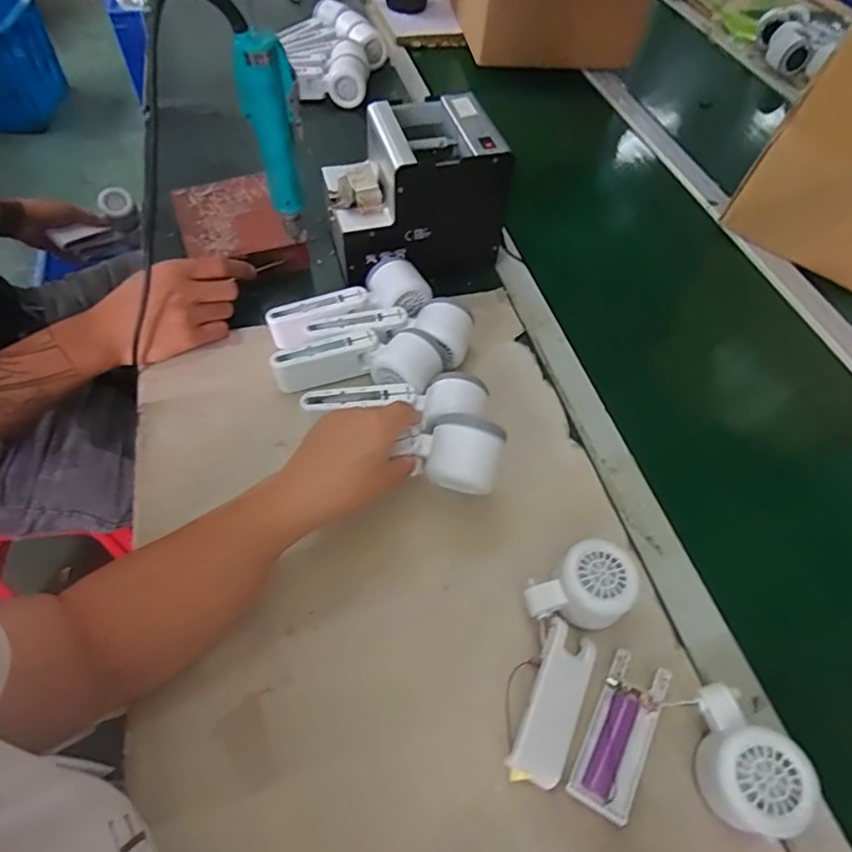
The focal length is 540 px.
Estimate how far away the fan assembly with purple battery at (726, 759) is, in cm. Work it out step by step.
Edges: (589, 726), (819, 804)
True size ≈ 15.8 cm
Size in pixels = √((819 − 589)² + (804 − 726)²) = 243 px
Distance from the camera = focal length × true size ÷ size in pixels = 540 × 15.8 ÷ 243 = 35.1 cm
